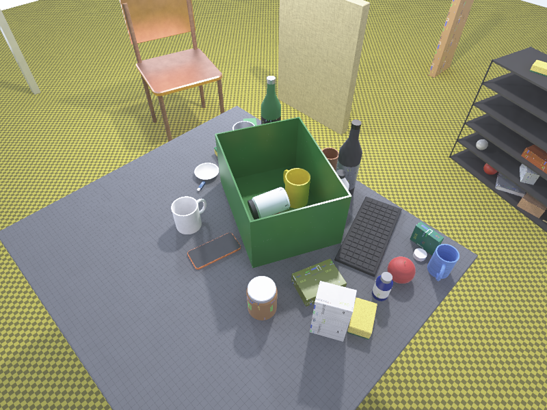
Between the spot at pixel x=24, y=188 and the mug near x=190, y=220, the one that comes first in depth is the mug near x=190, y=220.
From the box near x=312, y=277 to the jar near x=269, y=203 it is 0.26 m.
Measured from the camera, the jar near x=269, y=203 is 1.21 m away.
